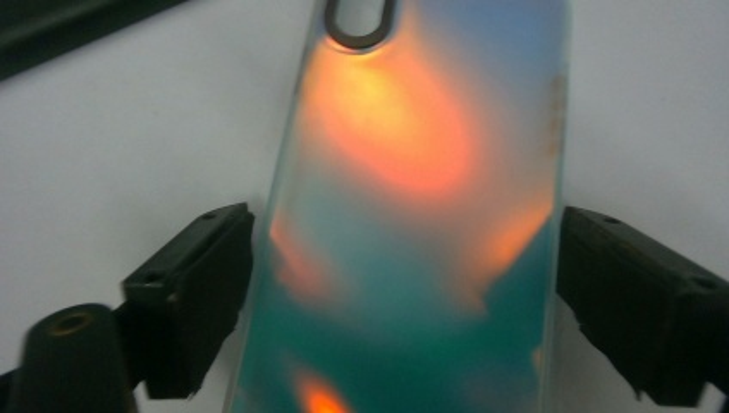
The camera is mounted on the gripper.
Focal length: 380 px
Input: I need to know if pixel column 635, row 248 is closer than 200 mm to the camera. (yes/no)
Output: yes
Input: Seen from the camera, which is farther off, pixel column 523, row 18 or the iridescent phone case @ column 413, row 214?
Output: Pixel column 523, row 18 is the farther one.
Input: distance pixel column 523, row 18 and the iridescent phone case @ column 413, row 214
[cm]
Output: About 7.1 cm.
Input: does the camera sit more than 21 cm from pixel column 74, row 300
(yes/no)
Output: no
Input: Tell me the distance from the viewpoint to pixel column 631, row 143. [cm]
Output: 11.0 cm or so.
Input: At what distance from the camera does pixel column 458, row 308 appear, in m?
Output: It's about 0.085 m away.
